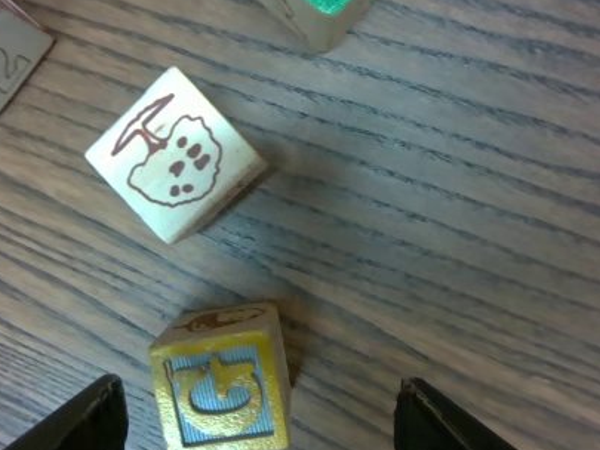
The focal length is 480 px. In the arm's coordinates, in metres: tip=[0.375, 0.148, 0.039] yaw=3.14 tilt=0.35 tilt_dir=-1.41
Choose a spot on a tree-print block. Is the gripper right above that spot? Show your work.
Tree-print block: pixel (175, 160)
Where the gripper would land: (261, 371)
Error right in the picture ≈ -0.020 m
Error up in the picture ≈ 0.048 m
Picture right, in the arm's axes = (cos(yaw), sin(yaw)) = (cos(3.14), sin(3.14)) = (-1.000, 0.002)
Picture up, in the arm's axes = (-sin(yaw), cos(yaw)) = (-0.002, -1.000)
Move = error right × picture right + error up × picture up = -0.020 × (-1.000, 0.002) + 0.048 × (-0.002, -1.000) = (0.020, -0.048) m
New position = tip + move = (0.375, 0.148) + (0.020, -0.048) = (0.395, 0.100) m
Distance to move = √(0.020² + (-0.048)²) = 0.052 m
Lined up (within 0.02 m)? 0.052 ≥ 0.02, so no
